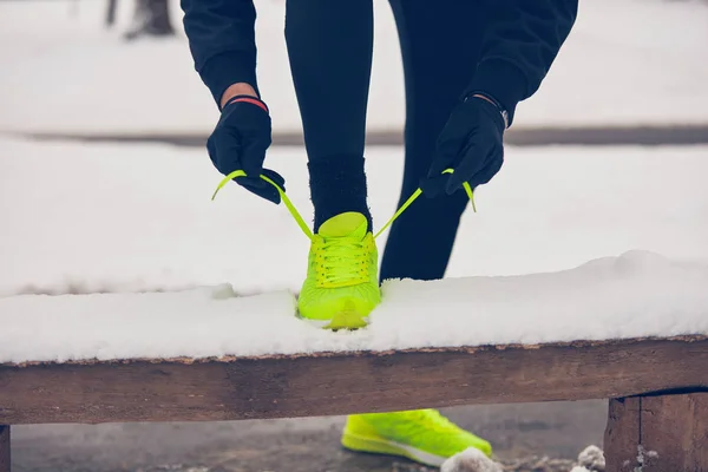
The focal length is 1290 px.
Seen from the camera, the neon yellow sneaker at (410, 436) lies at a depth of 7.6ft.
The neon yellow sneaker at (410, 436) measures 0.3ft across.
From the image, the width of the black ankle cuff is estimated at 0.3ft.
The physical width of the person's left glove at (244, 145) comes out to 0.3ft.
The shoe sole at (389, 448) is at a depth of 7.7ft.
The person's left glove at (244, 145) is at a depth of 6.5ft.
